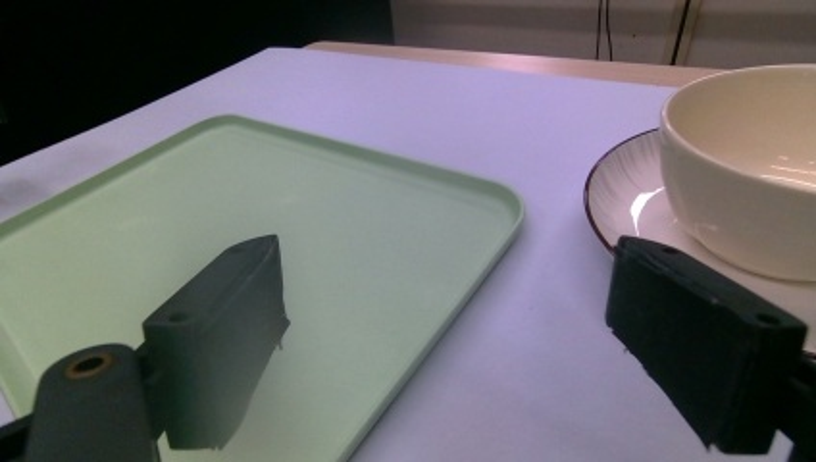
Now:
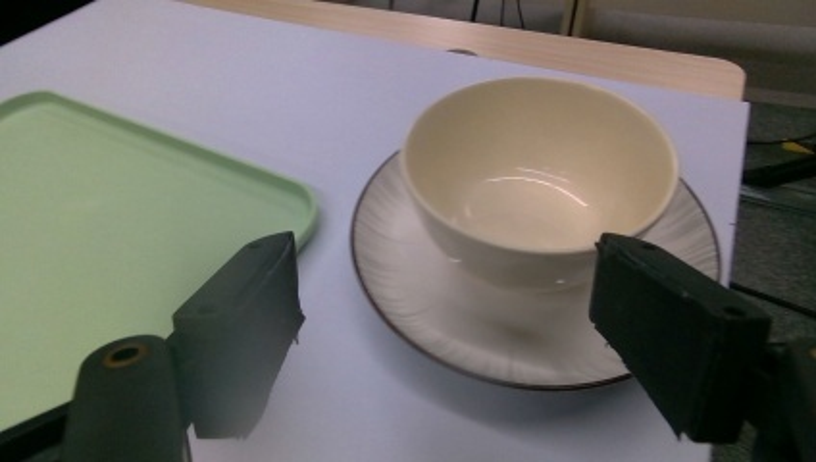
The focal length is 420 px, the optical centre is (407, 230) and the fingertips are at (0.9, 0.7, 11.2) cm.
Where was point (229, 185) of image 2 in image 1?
[419, 188]
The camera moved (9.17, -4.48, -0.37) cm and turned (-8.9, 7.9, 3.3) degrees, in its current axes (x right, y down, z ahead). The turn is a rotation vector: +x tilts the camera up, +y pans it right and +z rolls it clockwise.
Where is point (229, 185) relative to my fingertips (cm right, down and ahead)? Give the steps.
In image 1: (419, 188)
Lens distortion: small
With the camera's turn undone = (419, 188) rotated by (8.9, -7.9, -3.3) degrees = (356, 121)
Disparity in x = 356 − 229 = 127 px
Pixels from centre = 356 − 407 = -51 px
Depth = (focal length × move right − pixels from centre × move ahead) ÷ disparity = (420 × 9.17 − (-51) × (-0.37)) ÷ 127 = (3851.4 − 18.87) ÷ 127 = 3832.53 ÷ 127 = 30.2 cm
Right of the camera = (x − centre x) × depth ÷ focal length = (229 − 407) × 30.2 ÷ 420 = -12.8 cm
Down from the camera = (y − centre y) × depth ÷ focal length = (185 − 230) × 30.2 ÷ 420 = -3.2 cm
From the fingertips = (right, down, depth) − fingertips = (-12.8, -3.2, 30.2) − (0.9, 0.7, 11.2) = (-13.7, -3.9, 19.0) cm
Would closing now pinch that exact spot? no
